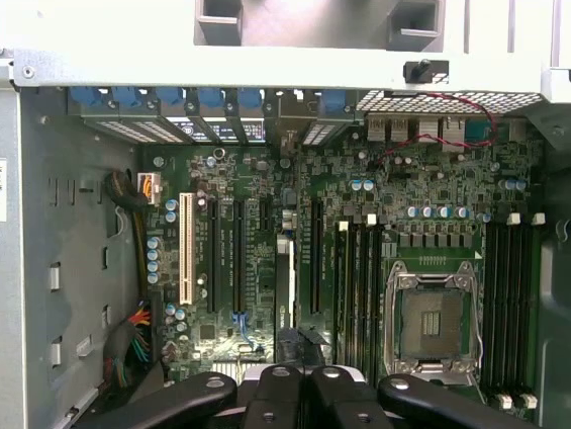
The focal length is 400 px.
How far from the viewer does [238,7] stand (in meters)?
0.306

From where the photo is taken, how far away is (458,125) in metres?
0.292

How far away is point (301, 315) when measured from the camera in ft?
1.056

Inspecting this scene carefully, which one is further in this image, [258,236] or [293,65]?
[258,236]

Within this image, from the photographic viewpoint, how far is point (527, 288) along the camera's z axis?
32.6 centimetres

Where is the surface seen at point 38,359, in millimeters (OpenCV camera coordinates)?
(-115, 68, 182)

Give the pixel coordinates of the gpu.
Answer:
[282, 282]

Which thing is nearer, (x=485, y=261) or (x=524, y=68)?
(x=524, y=68)

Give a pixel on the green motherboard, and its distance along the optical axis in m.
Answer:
(434,197), 0.323 m

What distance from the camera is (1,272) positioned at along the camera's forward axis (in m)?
0.169

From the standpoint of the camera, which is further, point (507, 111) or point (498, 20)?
point (498, 20)

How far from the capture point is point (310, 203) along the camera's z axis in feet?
1.040

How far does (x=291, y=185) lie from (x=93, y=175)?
146 mm

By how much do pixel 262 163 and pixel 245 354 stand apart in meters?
0.155

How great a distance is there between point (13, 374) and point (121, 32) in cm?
27.3

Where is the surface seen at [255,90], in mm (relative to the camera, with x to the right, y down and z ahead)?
(-15, -61, 195)

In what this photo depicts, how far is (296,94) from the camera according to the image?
0.204 m

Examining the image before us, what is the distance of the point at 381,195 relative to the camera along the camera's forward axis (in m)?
0.322

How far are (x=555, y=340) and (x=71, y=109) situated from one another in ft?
1.237
